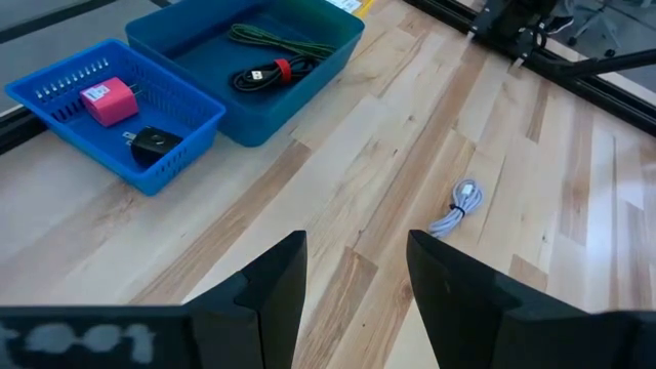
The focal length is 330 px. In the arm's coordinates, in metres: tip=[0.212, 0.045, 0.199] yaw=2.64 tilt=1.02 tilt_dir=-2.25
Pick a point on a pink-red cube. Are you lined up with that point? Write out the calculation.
Pink-red cube: at (108, 100)
Spot straight below the gripper: (274, 360)
Error right in the picture ~ -0.193 m
Error up in the picture ~ 0.217 m
Picture right, in the arm's axes = (cos(yaw), sin(yaw)) = (cos(2.64), sin(2.64)) = (-0.877, 0.481)
Picture up, in the arm's axes = (-sin(yaw), cos(yaw)) = (-0.481, -0.877)
Move = error right * picture right + error up * picture up = -0.193 * (-0.877, 0.481) + 0.217 * (-0.481, -0.877) = (0.065, -0.283) m
Target = tip + move = (0.212, 0.045) + (0.065, -0.283) = (0.277, -0.238) m
Length of the move = sqrt(0.065**2 + (-0.283)**2) = 0.290 m
Lined up (within 0.02 m)? 0.290 >= 0.02, so no
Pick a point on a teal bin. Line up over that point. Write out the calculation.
Teal bin: at (306, 87)
Spot straight below the gripper: (274, 360)
Error right in the picture ~ 0.002 m
Error up in the picture ~ 0.281 m
Picture right, in the arm's axes = (cos(yaw), sin(yaw)) = (cos(2.64), sin(2.64)) = (-0.877, 0.481)
Picture up, in the arm's axes = (-sin(yaw), cos(yaw)) = (-0.481, -0.877)
Move = error right * picture right + error up * picture up = 0.002 * (-0.877, 0.481) + 0.281 * (-0.481, -0.877) = (-0.137, -0.245) m
Target = tip + move = (0.212, 0.045) + (-0.137, -0.245) = (0.075, -0.200) m
Length of the move = sqrt((-0.137)**2 + (-0.245)**2) = 0.281 m
Already lined up (within 0.02 m)? 0.281 >= 0.02, so no
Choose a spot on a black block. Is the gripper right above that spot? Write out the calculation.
Black block: at (154, 144)
Spot straight below the gripper: (274, 360)
Error right in the picture ~ -0.137 m
Error up in the picture ~ 0.172 m
Picture right, in the arm's axes = (cos(yaw), sin(yaw)) = (cos(2.64), sin(2.64)) = (-0.877, 0.481)
Picture up, in the arm's axes = (-sin(yaw), cos(yaw)) = (-0.481, -0.877)
Move = error right * picture right + error up * picture up = -0.137 * (-0.877, 0.481) + 0.172 * (-0.481, -0.877) = (0.037, -0.217) m
Target = tip + move = (0.212, 0.045) + (0.037, -0.217) = (0.249, -0.172) m
Length of the move = sqrt(0.037**2 + (-0.217)**2) = 0.220 m
Lined up (within 0.02 m)? 0.220 >= 0.02, so no
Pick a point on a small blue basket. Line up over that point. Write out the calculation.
Small blue basket: at (185, 154)
Spot straight below the gripper: (274, 360)
Error right in the picture ~ -0.107 m
Error up in the picture ~ 0.165 m
Picture right, in the arm's axes = (cos(yaw), sin(yaw)) = (cos(2.64), sin(2.64)) = (-0.877, 0.481)
Picture up, in the arm's axes = (-sin(yaw), cos(yaw)) = (-0.481, -0.877)
Move = error right * picture right + error up * picture up = -0.107 * (-0.877, 0.481) + 0.165 * (-0.481, -0.877) = (0.014, -0.196) m
Target = tip + move = (0.212, 0.045) + (0.014, -0.196) = (0.226, -0.151) m
Length of the move = sqrt(0.014**2 + (-0.196)**2) = 0.196 m
Already lined up (within 0.02 m)? 0.196 >= 0.02, so no
